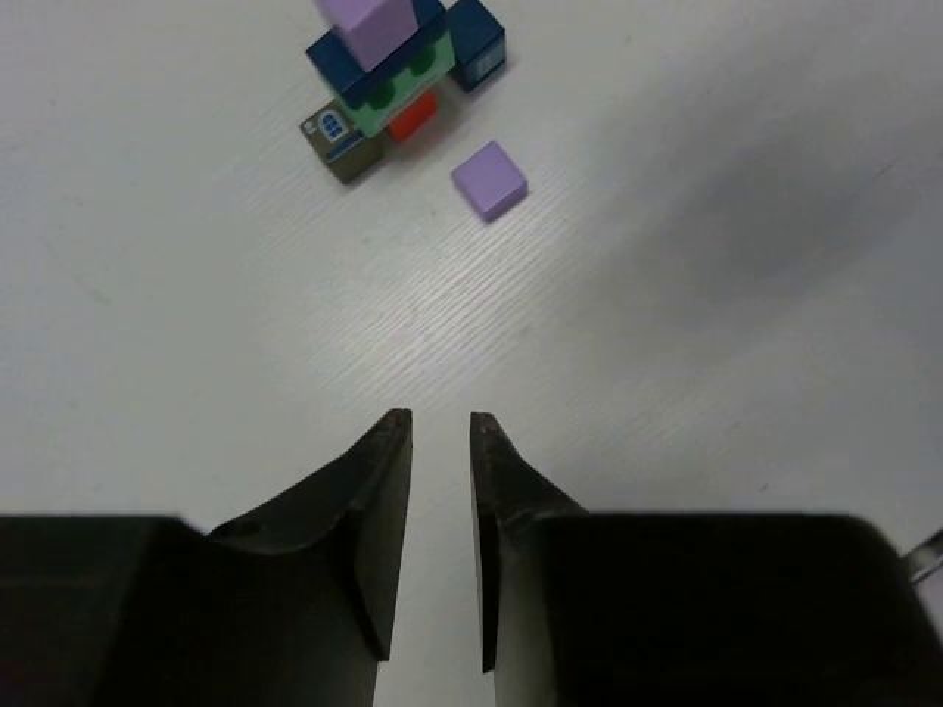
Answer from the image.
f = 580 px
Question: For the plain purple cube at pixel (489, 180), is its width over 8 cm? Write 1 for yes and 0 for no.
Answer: 0

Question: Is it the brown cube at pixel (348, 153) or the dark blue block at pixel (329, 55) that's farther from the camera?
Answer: brown cube

